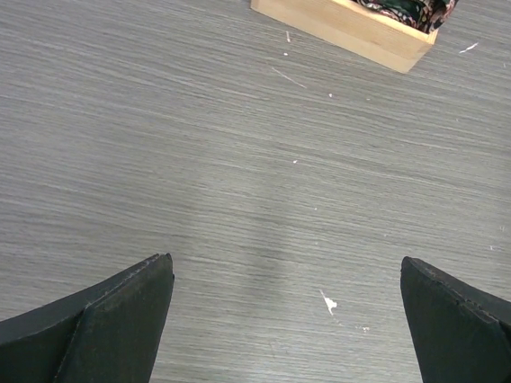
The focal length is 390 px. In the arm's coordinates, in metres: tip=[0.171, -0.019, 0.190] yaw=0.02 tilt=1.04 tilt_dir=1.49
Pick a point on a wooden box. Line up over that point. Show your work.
Wooden box: at (336, 20)
Where the gripper would land: (249, 273)
Offset right in the picture: about 0.064 m
Offset up in the picture: about 0.211 m
Picture right, in the arm's axes = (cos(yaw), sin(yaw)) = (cos(0.02), sin(0.02)) = (1.000, 0.020)
Picture up, in the arm's axes = (-sin(yaw), cos(yaw)) = (-0.020, 1.000)
Move = offset right * picture right + offset up * picture up = 0.064 * (1.000, 0.020) + 0.211 * (-0.020, 1.000) = (0.060, 0.212) m
New position = tip + move = (0.171, -0.019) + (0.060, 0.212) = (0.231, 0.193) m
Distance to move = sqrt(0.060^2 + 0.212^2) = 0.220 m
Already lined up (within 0.02 m)? 0.220 >= 0.02, so no
